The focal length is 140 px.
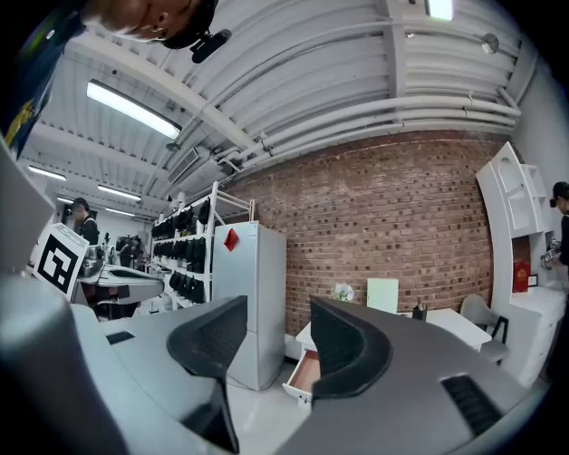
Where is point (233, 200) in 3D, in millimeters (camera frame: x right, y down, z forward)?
(-604, -317, 1556)

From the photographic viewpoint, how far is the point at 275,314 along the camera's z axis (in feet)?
3.763

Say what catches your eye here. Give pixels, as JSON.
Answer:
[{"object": "open drawer", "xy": [304, 372]}]

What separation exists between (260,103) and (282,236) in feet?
4.966

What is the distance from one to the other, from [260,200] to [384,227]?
1473 mm

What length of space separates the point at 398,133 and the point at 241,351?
102.95 inches

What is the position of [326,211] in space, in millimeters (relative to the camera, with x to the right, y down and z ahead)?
(430, -163, 1369)

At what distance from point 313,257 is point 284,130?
4.438ft

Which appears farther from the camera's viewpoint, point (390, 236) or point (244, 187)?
point (244, 187)

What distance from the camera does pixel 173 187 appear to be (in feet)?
7.973

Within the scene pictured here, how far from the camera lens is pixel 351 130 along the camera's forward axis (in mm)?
1198

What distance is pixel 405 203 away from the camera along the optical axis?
3.324 feet

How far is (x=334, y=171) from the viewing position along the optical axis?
1.391 m

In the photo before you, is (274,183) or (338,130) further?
(274,183)

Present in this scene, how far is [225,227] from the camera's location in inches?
44.54

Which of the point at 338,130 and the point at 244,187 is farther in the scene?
the point at 244,187

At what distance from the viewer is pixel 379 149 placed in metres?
1.187

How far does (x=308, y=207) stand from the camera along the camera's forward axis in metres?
1.475
